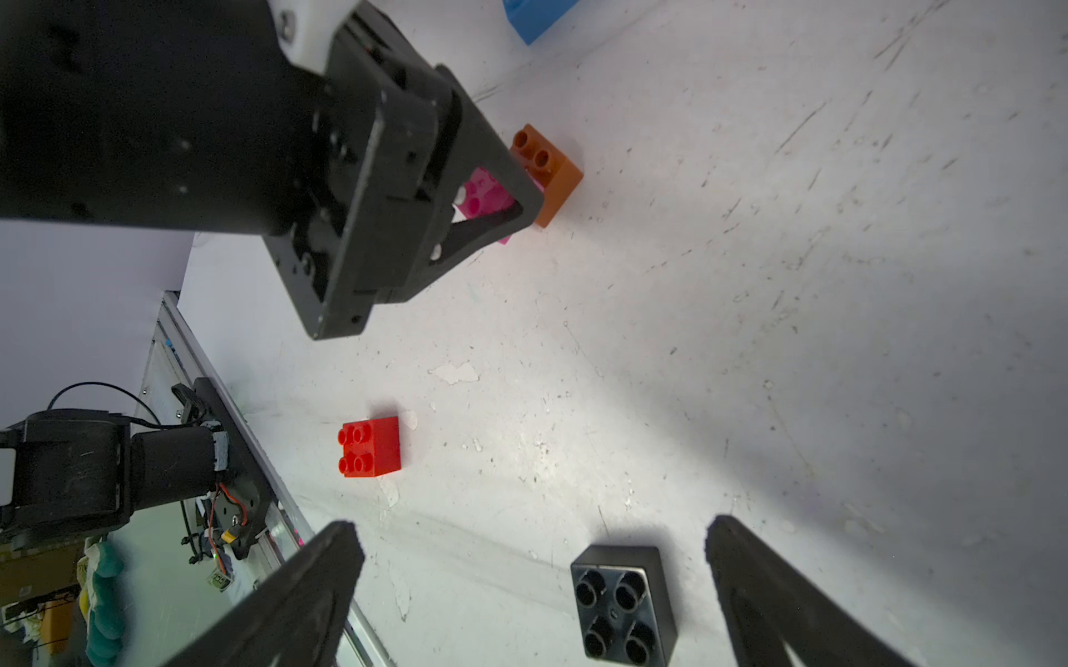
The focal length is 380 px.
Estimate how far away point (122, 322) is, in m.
0.530
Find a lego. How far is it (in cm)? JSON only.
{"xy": [369, 438], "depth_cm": 22.9}
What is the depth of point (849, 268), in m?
0.127
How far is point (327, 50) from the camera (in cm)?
8.3
